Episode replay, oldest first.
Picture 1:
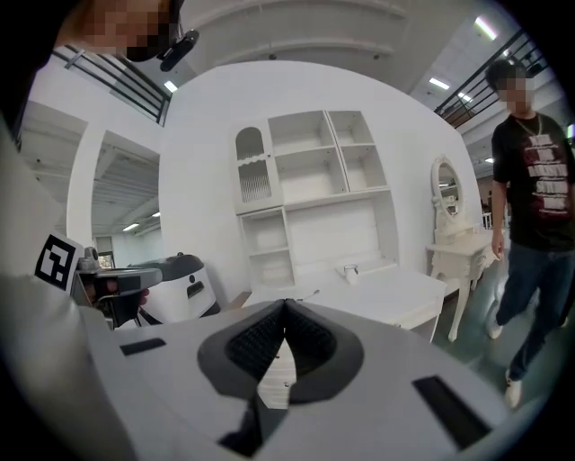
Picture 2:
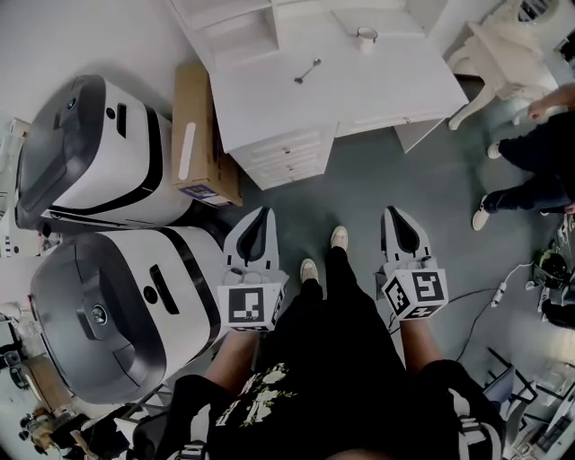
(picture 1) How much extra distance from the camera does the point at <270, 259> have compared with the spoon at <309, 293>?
34.6 centimeters.
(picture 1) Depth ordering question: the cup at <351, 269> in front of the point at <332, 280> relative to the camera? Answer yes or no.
Yes.
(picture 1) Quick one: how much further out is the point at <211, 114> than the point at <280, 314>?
96.7 centimeters.
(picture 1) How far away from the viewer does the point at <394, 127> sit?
88.6 centimeters.
